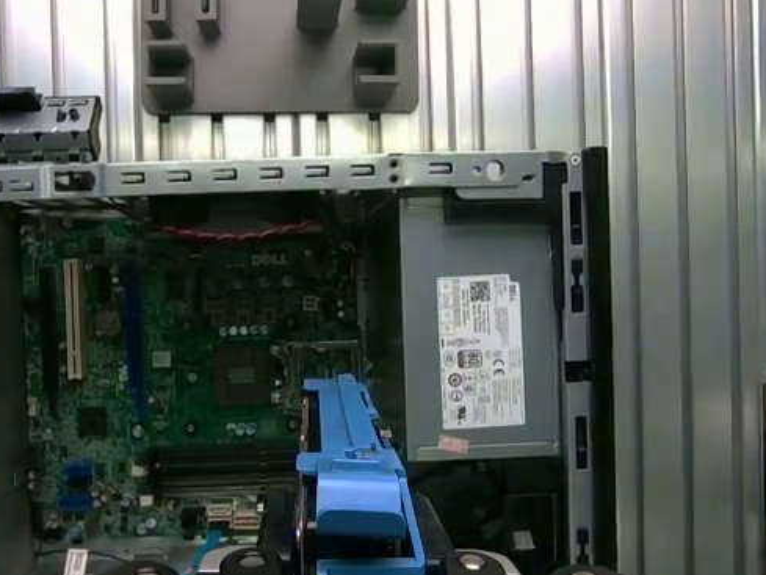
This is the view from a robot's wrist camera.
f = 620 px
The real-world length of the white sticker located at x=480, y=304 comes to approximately 3 inches.
